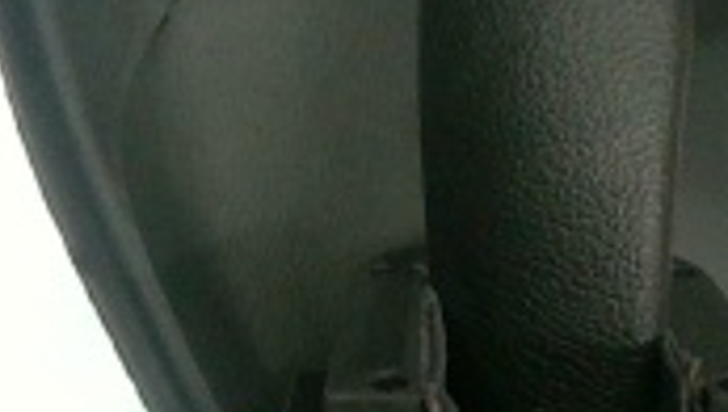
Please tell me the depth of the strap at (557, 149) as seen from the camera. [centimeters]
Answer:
8.1 cm
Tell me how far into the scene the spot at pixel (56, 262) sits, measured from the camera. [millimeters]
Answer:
175 mm
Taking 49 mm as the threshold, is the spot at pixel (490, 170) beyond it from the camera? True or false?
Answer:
true
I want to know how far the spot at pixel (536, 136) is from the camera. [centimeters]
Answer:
8.1 cm
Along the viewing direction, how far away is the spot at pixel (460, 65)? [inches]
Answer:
3.3 in
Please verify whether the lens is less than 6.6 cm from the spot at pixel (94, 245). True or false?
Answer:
false
